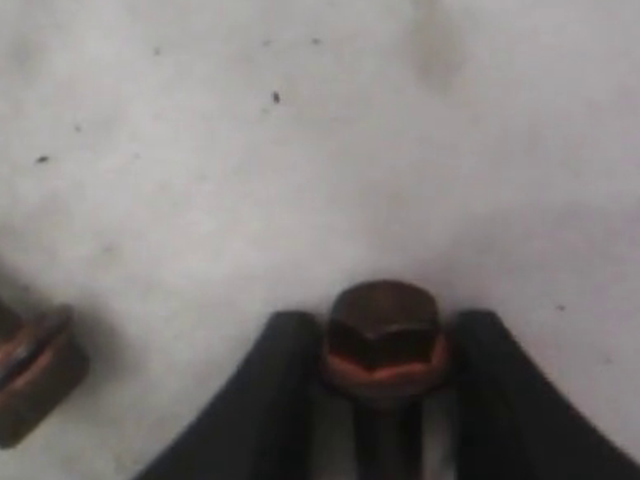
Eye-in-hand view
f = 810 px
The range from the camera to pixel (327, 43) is 4.2 inches.
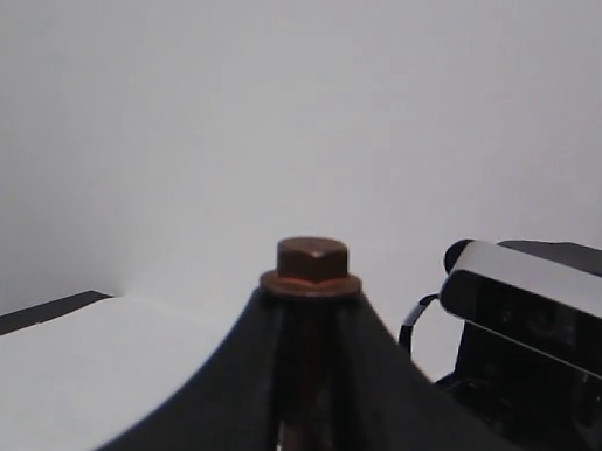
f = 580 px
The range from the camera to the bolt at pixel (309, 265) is 4.5 inches.
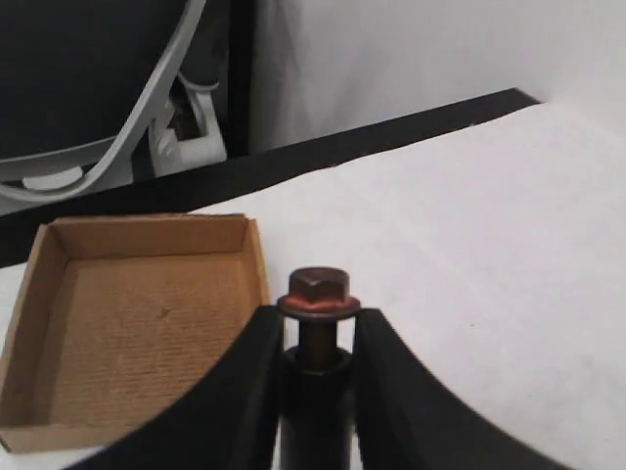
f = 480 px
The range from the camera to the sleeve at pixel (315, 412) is 4.2 inches.
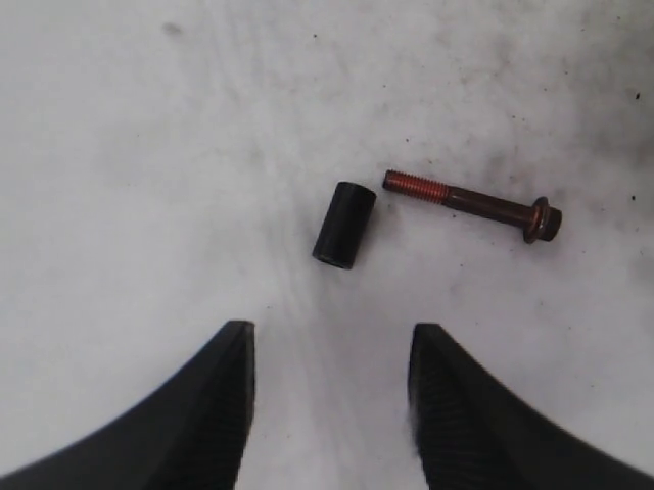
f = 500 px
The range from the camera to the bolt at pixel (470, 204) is 8.3 inches.
